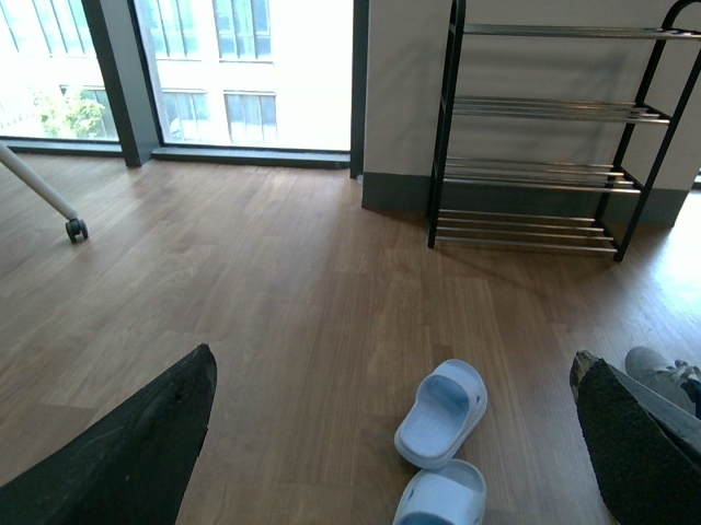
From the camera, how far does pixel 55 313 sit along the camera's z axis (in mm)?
920

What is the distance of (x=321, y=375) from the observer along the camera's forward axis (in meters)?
0.761

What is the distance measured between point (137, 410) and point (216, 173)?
1.722 m

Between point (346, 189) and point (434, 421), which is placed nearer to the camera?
point (434, 421)

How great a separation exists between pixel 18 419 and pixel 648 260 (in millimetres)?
1338

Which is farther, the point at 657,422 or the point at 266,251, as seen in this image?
the point at 266,251

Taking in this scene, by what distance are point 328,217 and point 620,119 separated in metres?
0.823

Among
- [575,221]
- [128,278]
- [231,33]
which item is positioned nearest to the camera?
[128,278]

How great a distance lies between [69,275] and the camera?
1051 mm

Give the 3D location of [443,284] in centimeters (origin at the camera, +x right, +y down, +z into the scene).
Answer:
(20.8, 3.8, 98.8)

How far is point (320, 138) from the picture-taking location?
197.9 cm

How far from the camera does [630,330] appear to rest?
33.32 inches

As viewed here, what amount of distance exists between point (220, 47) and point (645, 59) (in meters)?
1.557

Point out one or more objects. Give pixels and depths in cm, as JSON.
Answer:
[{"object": "wheeled leg", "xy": [72, 229], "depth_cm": 123.1}]

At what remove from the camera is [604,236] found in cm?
120.4

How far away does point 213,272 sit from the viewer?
105.1 centimetres

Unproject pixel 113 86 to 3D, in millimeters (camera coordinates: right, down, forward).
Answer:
(-900, -689, 1643)

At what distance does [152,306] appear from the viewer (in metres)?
0.934
